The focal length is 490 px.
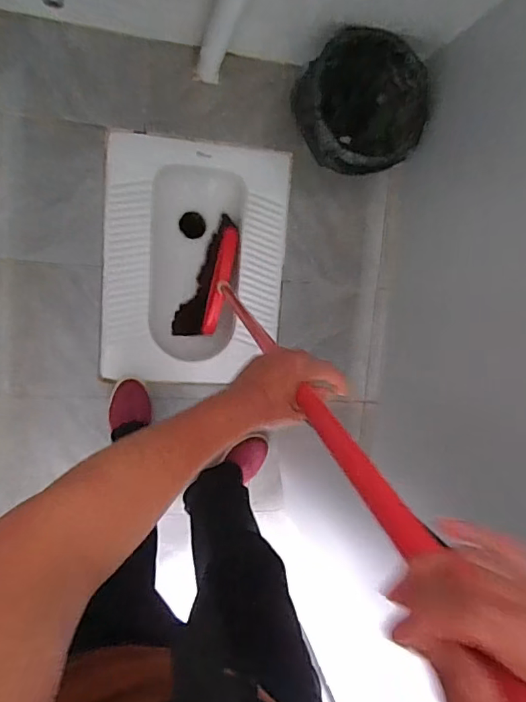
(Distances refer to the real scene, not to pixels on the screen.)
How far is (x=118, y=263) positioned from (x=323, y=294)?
54.4 centimetres

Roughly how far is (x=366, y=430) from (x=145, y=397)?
0.634 meters

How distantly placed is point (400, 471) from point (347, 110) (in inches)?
37.69

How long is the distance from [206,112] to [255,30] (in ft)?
0.857

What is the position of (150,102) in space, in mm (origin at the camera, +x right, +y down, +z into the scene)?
(-272, -600, 1185)

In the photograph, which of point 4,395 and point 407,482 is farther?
point 407,482

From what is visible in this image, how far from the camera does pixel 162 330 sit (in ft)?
4.327

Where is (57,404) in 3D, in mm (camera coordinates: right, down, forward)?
(-499, 131, 1188)

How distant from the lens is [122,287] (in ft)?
4.004

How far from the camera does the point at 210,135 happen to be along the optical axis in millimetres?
1291

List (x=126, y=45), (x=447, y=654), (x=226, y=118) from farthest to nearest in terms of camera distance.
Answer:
(x=226, y=118) > (x=126, y=45) > (x=447, y=654)

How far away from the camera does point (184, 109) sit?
1231 millimetres

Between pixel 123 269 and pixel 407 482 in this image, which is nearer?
pixel 123 269

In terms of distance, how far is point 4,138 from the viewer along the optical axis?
1.044 meters

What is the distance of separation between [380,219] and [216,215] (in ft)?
1.440

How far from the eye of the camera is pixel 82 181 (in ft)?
3.685

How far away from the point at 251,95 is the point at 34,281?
712 mm

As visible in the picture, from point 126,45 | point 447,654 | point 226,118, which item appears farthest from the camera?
point 226,118

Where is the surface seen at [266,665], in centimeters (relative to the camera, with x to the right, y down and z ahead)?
(0.4, 40.9, 63.6)

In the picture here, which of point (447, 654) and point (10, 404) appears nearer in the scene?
point (447, 654)

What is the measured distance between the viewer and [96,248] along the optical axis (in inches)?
46.18

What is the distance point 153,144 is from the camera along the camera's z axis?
1.137 meters

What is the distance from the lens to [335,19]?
1012 mm
